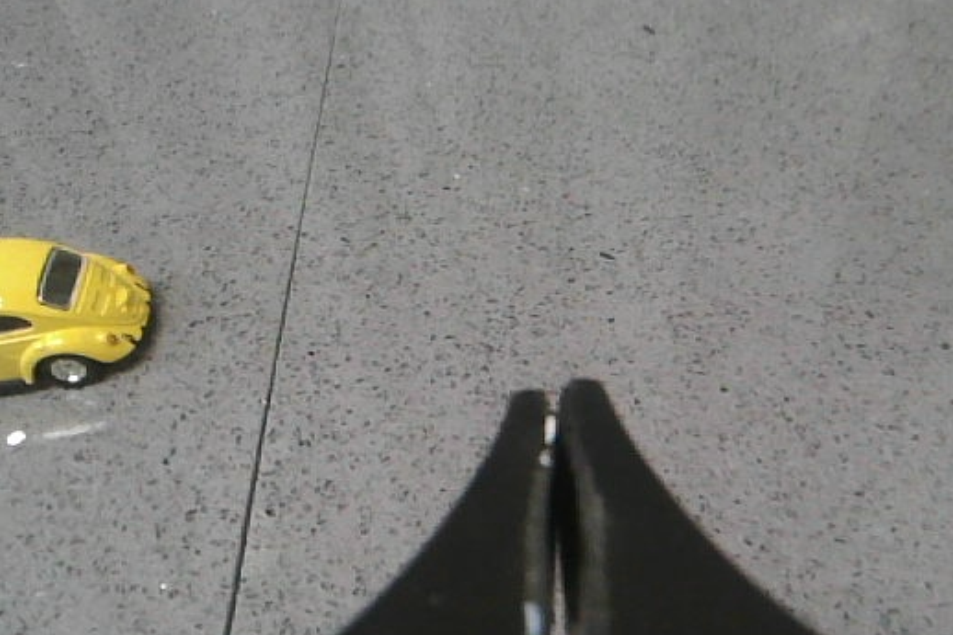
[request] How much do the fingers need to go left or right to get in line with the yellow beetle (centimetres)?
[reply] left: 16.8
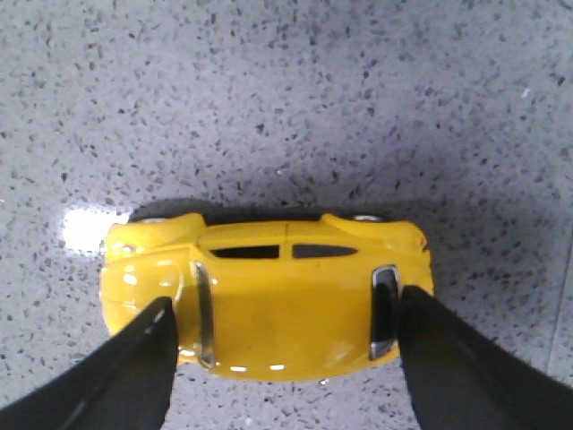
[request] How much do the fingers need to go left or right to get in line with the yellow beetle (centimetres)?
[reply] left: 0.4
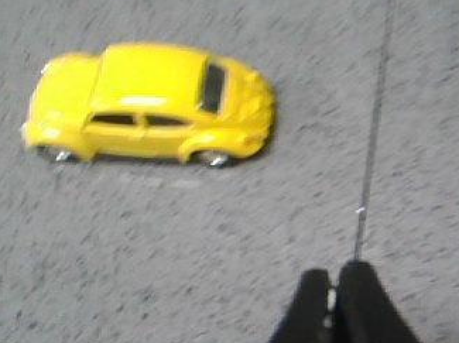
[request] How much do the fingers need to go left or right to get in line with the yellow beetle (centimetres)?
[reply] left: 8.1
